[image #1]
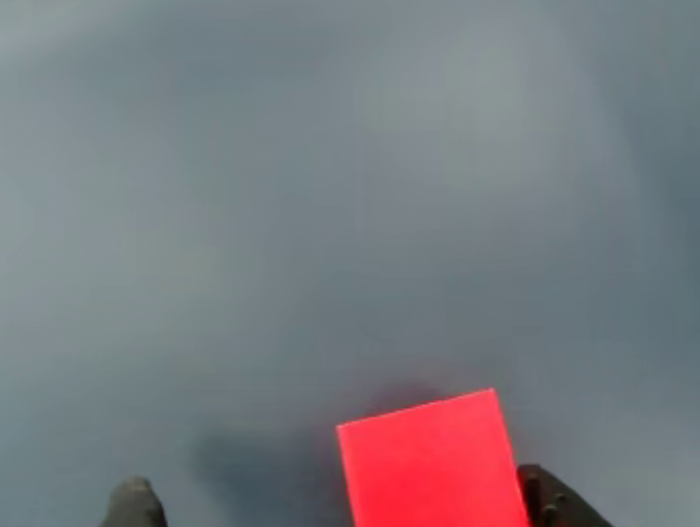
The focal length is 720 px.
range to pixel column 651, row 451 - 15.8 centimeters
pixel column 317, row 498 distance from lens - 16.3 centimeters
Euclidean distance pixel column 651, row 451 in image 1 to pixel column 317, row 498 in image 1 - 7.8 centimeters
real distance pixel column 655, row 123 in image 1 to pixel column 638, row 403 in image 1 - 7.3 centimeters
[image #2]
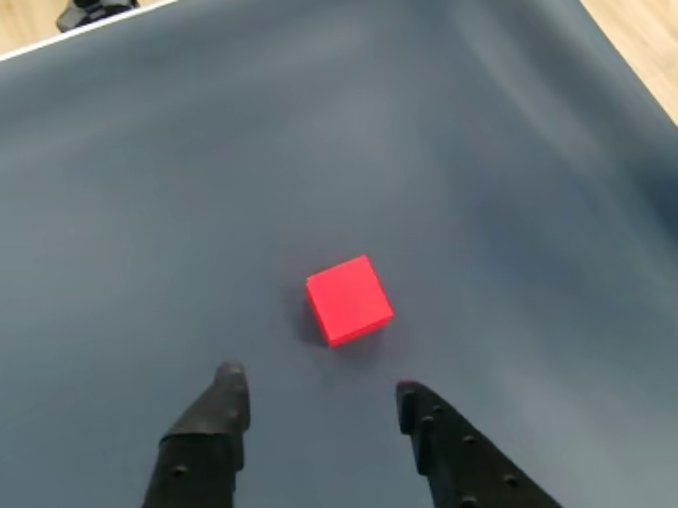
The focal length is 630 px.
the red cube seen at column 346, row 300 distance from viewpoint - 20.1 centimeters
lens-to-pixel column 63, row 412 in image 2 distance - 20.4 centimeters
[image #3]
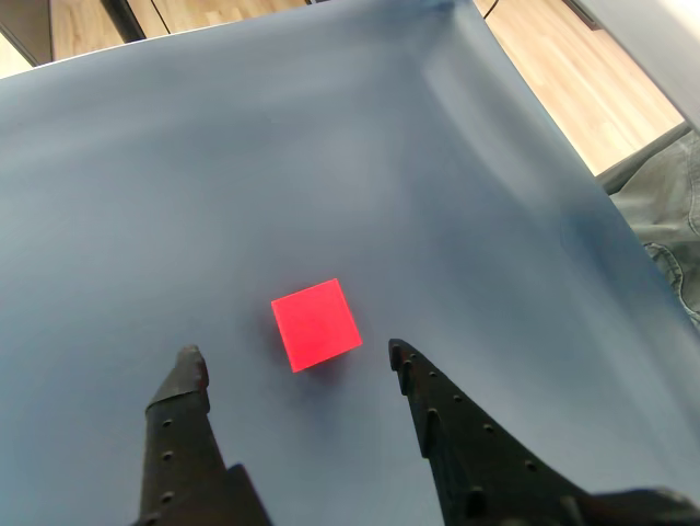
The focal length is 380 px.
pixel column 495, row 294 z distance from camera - 21.9 centimeters
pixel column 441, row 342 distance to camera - 20.9 centimeters
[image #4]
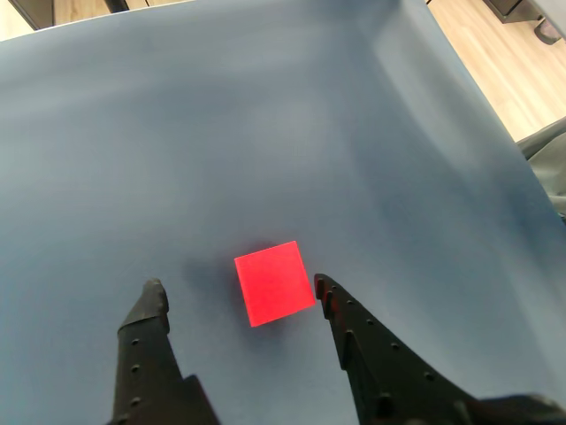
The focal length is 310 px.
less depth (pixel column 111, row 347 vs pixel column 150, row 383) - pixel column 150, row 383
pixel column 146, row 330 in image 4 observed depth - 10.1 centimeters
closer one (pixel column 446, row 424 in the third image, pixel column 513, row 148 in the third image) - pixel column 446, row 424 in the third image
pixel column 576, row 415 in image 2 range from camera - 20.3 centimeters
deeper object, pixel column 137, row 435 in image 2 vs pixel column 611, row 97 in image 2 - pixel column 611, row 97 in image 2
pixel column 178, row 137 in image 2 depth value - 24.7 centimeters
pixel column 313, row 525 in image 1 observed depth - 16.1 centimeters
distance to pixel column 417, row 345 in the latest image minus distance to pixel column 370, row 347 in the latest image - 8.4 centimeters
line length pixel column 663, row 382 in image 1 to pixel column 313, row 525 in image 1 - 8.9 centimeters
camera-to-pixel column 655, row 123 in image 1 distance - 18.2 centimeters
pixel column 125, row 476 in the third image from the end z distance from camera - 19.6 centimeters
